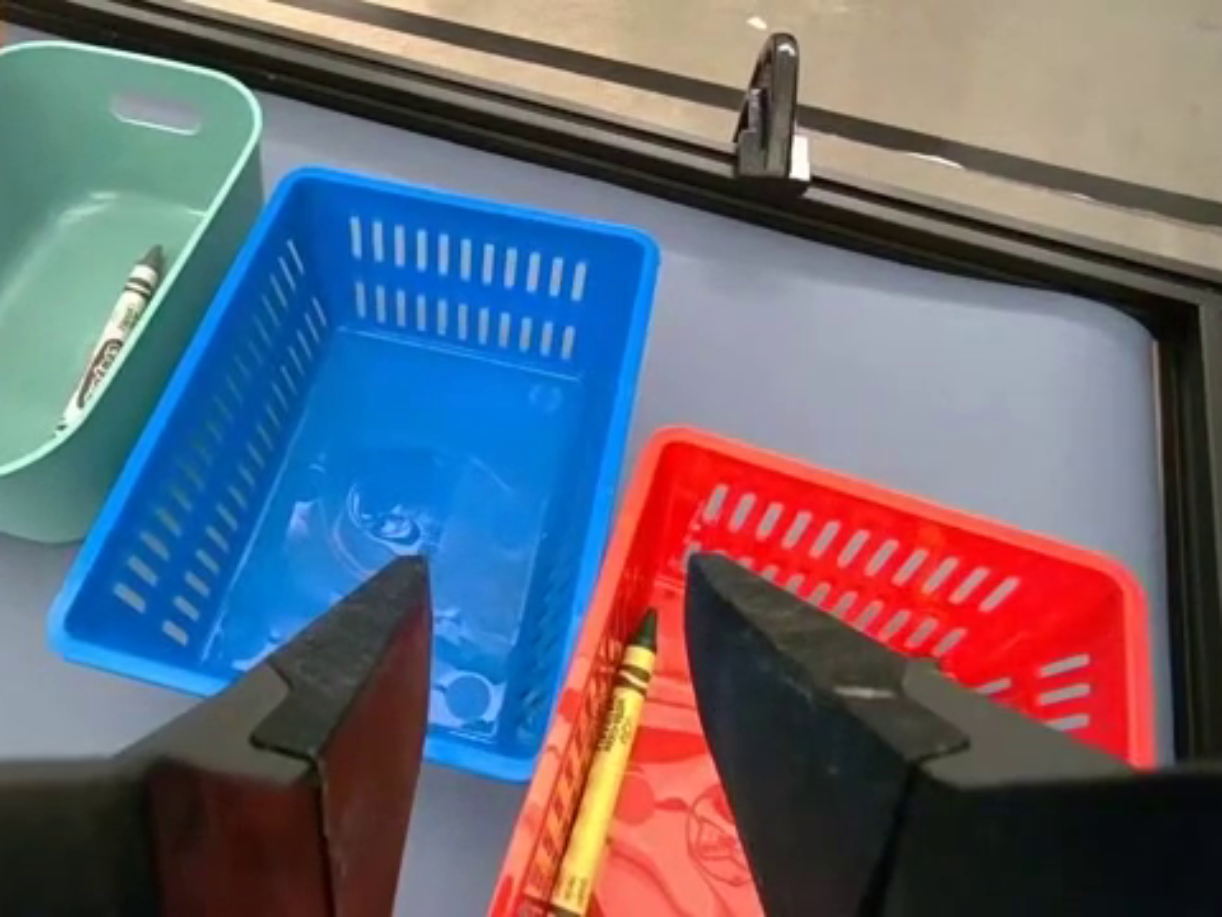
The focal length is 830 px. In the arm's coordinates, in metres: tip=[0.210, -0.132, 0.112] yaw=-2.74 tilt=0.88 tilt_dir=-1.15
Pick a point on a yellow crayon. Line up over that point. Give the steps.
Yellow crayon: at (584, 852)
Where the gripper would land: (550, 713)
Offset right in the picture ≈ 0.009 m
Offset up in the picture ≈ -0.022 m
Picture right, in the arm's axes = (cos(yaw), sin(yaw)) = (cos(-2.74), sin(-2.74)) = (-0.920, -0.391)
Picture up, in the arm's axes = (-sin(yaw), cos(yaw)) = (0.391, -0.920)
Move = offset right × picture right + offset up × picture up = 0.009 × (-0.920, -0.391) + (-0.022) × (0.391, -0.920) = (-0.017, 0.017) m
Goal = tip + move = (0.210, -0.132) + (-0.017, 0.017) = (0.193, -0.115) m
Length of the move = √((-0.017)² + 0.017²) = 0.024 m
Lined up before the move (within 0.02 m)? 0.024 ≥ 0.02, so no
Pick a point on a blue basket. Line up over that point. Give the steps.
Blue basket: at (398, 403)
Where the gripper would land: (550, 713)
Offset right in the picture ≈ -0.043 m
Offset up in the picture ≈ 0.111 m
Picture right, in the arm's axes = (cos(yaw), sin(yaw)) = (cos(-2.74), sin(-2.74)) = (-0.920, -0.391)
Picture up, in the arm's axes = (-sin(yaw), cos(yaw)) = (0.391, -0.920)
Move = offset right × picture right + offset up × picture up = -0.043 × (-0.920, -0.391) + 0.111 × (0.391, -0.920) = (0.083, -0.085) m
Goal = tip + move = (0.210, -0.132) + (0.083, -0.085) = (0.293, -0.217) m
Length of the move = √(0.083² + (-0.085)²) = 0.119 m
Lined up before the move (within 0.02 m)? 0.119 ≥ 0.02, so no
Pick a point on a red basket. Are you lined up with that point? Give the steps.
Red basket: at (981, 597)
Where the gripper would land: (550, 713)
Offset right in the picture ≈ 0.107 m
Offset up in the picture ≈ 0.033 m
Picture right, in the arm's axes = (cos(yaw), sin(yaw)) = (cos(-2.74), sin(-2.74)) = (-0.920, -0.391)
Picture up, in the arm's axes = (-sin(yaw), cos(yaw)) = (0.391, -0.920)
Move = offset right × picture right + offset up × picture up = 0.107 × (-0.920, -0.391) + 0.033 × (0.391, -0.920) = (-0.086, -0.072) m
Goal = tip + move = (0.210, -0.132) + (-0.086, -0.072) = (0.124, -0.204) m
Length of the move = √((-0.086)² + (-0.072)²) = 0.112 m
Lined up (within 0.02 m)? 0.112 ≥ 0.02, so no
